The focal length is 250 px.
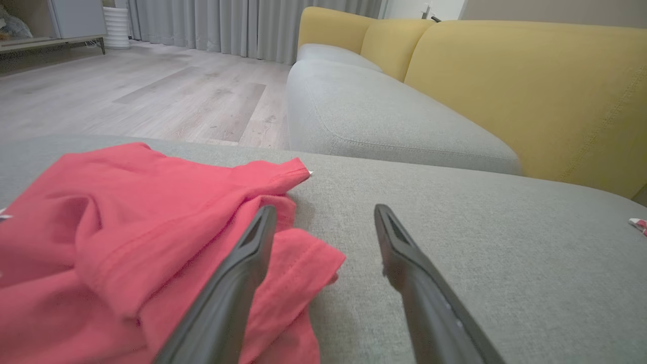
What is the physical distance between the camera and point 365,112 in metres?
0.60

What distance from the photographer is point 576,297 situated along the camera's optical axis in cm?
17.9

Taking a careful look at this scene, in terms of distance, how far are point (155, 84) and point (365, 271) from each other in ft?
6.58

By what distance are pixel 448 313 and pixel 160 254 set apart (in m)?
0.09

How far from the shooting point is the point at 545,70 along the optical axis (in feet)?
2.10

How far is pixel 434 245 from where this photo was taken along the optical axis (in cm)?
20.0

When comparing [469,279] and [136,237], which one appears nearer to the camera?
[136,237]

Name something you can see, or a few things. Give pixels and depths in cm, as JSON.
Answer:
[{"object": "yellow backrest", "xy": [530, 86], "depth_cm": 67.9}]

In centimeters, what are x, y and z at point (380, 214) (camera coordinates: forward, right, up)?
(10.0, 2.2, -0.8)

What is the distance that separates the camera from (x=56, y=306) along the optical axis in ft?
0.24

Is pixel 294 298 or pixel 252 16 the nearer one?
pixel 294 298

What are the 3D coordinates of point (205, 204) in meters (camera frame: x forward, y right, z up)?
(0.120, -0.058, -0.005)

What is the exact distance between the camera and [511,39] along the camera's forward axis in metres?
0.77

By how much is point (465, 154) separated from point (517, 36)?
524 mm

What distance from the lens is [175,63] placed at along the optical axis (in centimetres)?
220.5

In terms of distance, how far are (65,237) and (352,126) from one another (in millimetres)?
512

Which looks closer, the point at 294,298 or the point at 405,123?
the point at 294,298

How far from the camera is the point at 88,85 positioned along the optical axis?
139.5 centimetres
